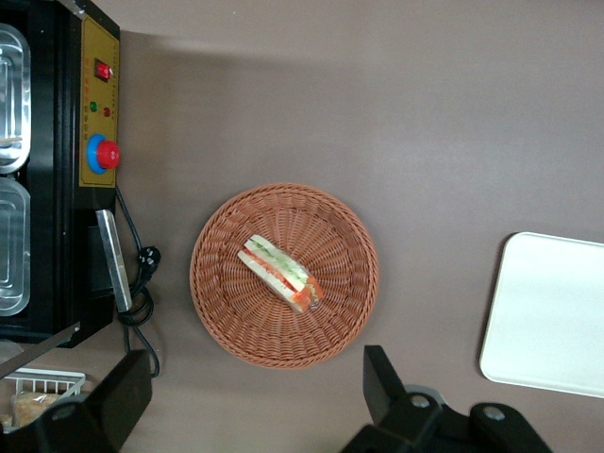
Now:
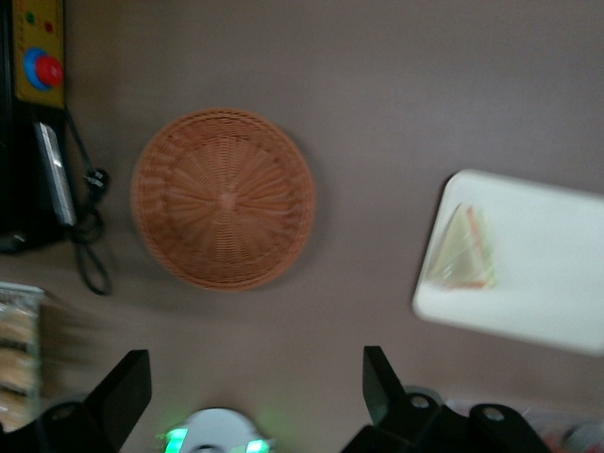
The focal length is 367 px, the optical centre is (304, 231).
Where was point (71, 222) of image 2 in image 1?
[127, 305]
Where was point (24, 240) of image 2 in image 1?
[78, 329]
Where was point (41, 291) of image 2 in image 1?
[82, 375]
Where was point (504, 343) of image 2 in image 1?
[576, 404]
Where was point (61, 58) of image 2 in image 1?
[115, 139]
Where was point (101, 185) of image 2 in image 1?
[152, 263]
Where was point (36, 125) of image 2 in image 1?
[98, 212]
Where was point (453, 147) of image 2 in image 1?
[508, 208]
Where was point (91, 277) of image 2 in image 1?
hidden
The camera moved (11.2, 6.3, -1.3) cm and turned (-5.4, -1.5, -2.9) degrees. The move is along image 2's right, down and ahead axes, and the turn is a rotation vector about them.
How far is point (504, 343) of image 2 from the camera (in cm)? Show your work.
Match in image 1: (576, 404)
Lens distortion: small
Corrected for the turn = (576, 404) rotated by (5.4, 1.5, 2.9) degrees = (572, 380)
Disparity in x = 572 − 504 = 68 px
Pixels from centre = 572 − 304 = 268 px
Depth = (focal length × move right − pixels from centre × move ahead) / disparity = (367 × 11.2 − 268 × (-1.3)) / 68 = (4110.4 − (-348.4)) / 68 = 4458.8 / 68 = 65.6 cm
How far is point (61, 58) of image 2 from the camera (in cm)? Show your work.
Match in image 1: (115, 139)
Lens distortion: small
Corrected for the turn = (115, 139) rotated by (5.4, 1.5, 2.9) degrees = (127, 93)
Disparity in x = 127 − 61 = 66 px
Pixels from centre = 127 − 304 = -177 px
Depth = (focal length × move right − pixels from centre × move ahead) / disparity = (367 × 11.2 − (-177) × (-1.3)) / 66 = (4110.4 − 230.1) / 66 = 3880.3 / 66 = 58.8 cm
